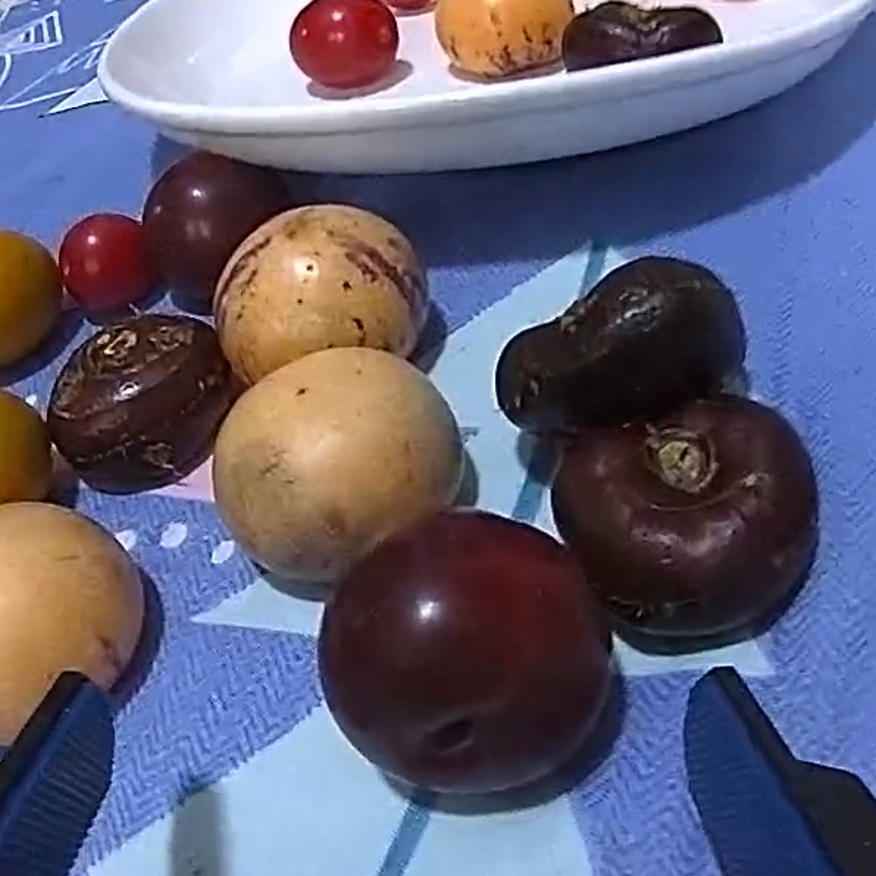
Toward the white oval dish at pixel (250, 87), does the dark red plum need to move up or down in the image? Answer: up
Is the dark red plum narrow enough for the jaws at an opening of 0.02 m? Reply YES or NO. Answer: NO
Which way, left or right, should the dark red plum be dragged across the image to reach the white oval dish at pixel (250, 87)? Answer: left
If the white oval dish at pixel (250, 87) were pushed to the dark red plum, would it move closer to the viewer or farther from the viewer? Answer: closer
